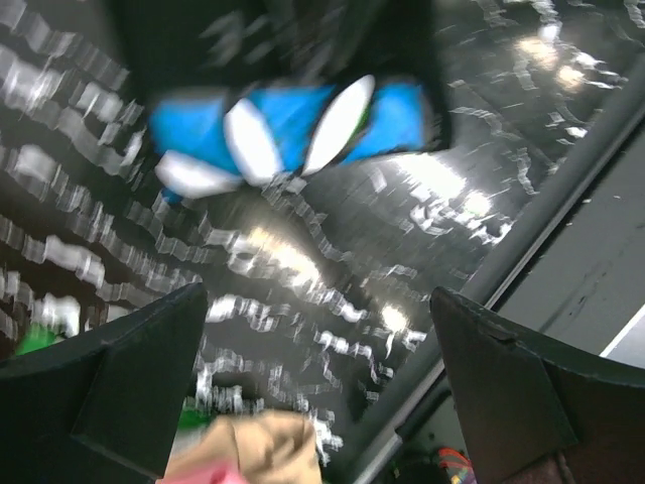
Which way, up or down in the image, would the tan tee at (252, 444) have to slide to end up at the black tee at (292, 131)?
up
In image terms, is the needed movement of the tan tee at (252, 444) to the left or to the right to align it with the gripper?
right
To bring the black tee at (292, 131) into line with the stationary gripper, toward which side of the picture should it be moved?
right
